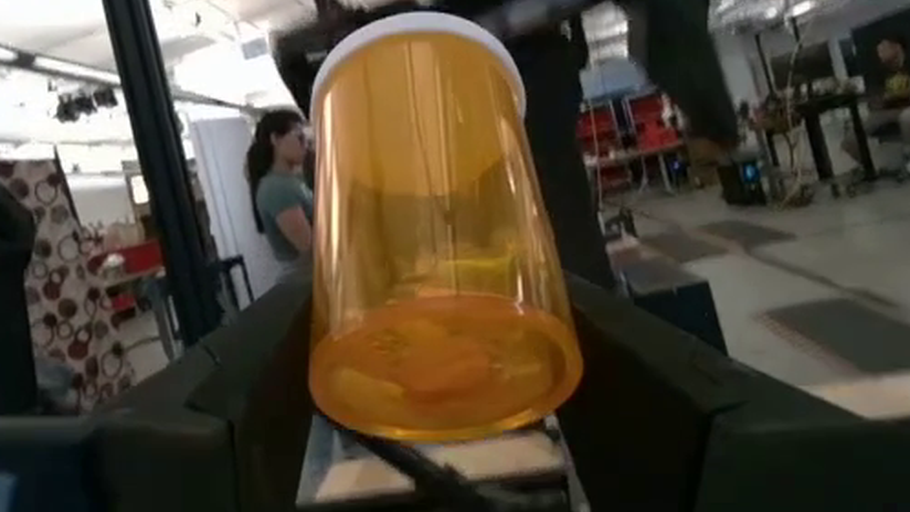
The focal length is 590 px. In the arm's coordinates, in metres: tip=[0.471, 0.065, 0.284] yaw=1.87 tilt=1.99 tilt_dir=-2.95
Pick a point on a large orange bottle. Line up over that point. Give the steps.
Large orange bottle: at (444, 364)
Spot straight below the gripper: (442, 284)
Gap right in the picture ≈ -0.004 m
Gap up in the picture ≈ -0.020 m
Picture right, in the arm's axes = (cos(yaw), sin(yaw)) = (cos(1.87), sin(1.87)) = (-0.295, 0.956)
Picture up, in the arm's axes = (-sin(yaw), cos(yaw)) = (-0.956, -0.295)
Move = gap right × picture right + gap up × picture up = -0.004 × (-0.295, 0.956) + (-0.020) × (-0.956, -0.295) = (0.020, 0.002) m
Target = tip + move = (0.471, 0.065) + (0.020, 0.002) = (0.491, 0.067) m
Distance to move = √(0.020² + 0.002²) = 0.02010 m
Already lined up (within 0.02 m)? 0.02010 ≥ 0.02, so no
